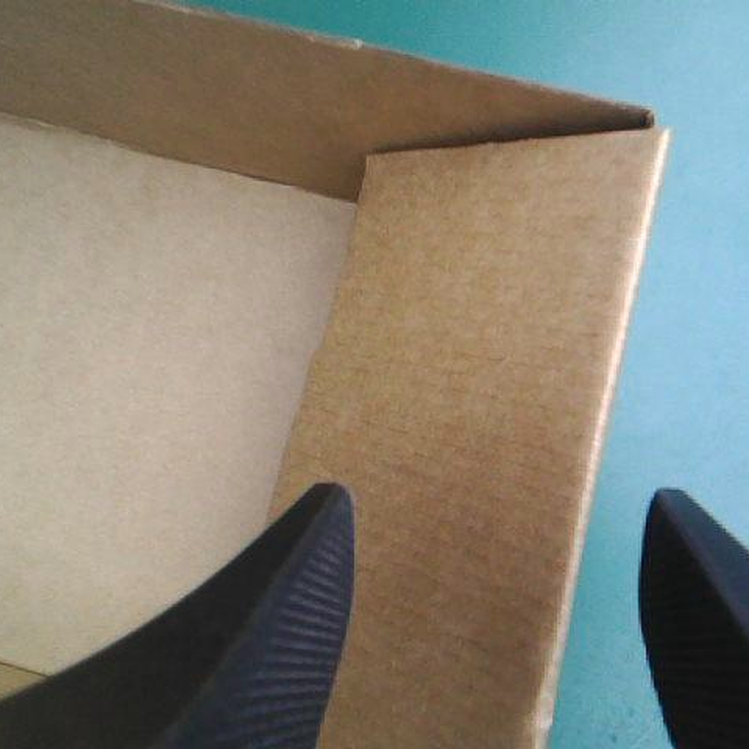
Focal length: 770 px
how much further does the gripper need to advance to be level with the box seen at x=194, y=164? 17.0 centimeters
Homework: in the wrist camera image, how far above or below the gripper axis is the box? up: 3.4 centimeters
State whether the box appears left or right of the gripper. left
